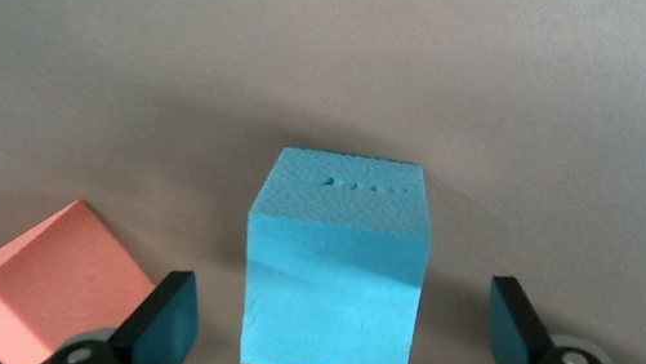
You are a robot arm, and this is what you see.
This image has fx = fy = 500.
Q: How far forward must the end effector still travel before its fingertips draw even with the orange block at (38, 287) (inches)?
A: About 0.7in, forward only.
Q: What vertical correction in the tool frame aligns the tool tip with the light blue block at (335, 265) (inches)?
A: 0.5in up in the wrist view.
Q: Where does the orange block at (38, 287) sit laterally compared with the fingertips (inches)?
A: 4.5in to the left.
Q: how far is the light blue block at (335, 265) off the gripper centerline, left or right (inches)?
A: Maybe 0.1in to the left.
